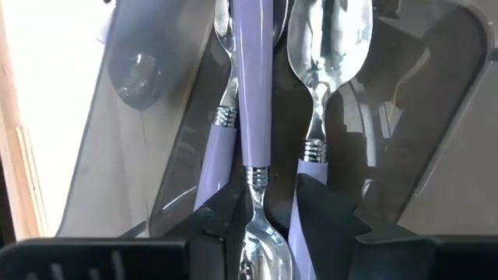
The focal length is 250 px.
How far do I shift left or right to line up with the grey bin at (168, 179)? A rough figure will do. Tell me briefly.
Close to 2 inches left.
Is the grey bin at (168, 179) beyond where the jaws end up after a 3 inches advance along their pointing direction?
No
